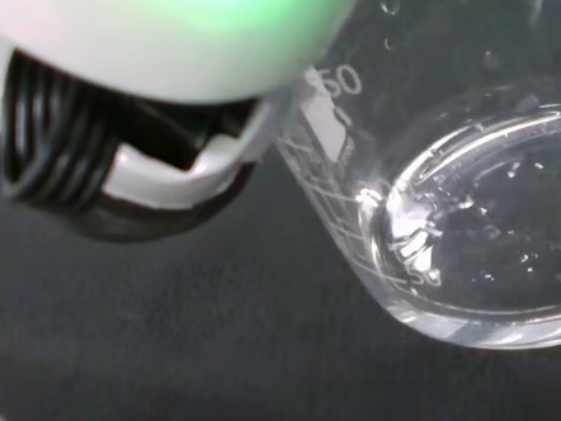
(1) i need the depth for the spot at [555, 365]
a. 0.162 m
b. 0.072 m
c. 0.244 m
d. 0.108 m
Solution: a. 0.162 m
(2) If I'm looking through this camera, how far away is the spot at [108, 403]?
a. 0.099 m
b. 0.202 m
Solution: b. 0.202 m
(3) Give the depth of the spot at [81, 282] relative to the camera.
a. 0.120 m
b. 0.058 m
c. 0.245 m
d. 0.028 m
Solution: c. 0.245 m
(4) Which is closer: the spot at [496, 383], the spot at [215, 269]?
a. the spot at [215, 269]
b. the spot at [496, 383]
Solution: b. the spot at [496, 383]
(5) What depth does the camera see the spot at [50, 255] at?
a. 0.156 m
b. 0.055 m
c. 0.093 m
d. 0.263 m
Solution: d. 0.263 m
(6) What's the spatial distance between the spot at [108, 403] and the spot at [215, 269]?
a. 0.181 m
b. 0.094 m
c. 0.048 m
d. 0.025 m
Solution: c. 0.048 m
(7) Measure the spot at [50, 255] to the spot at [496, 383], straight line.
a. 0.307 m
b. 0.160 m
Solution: b. 0.160 m
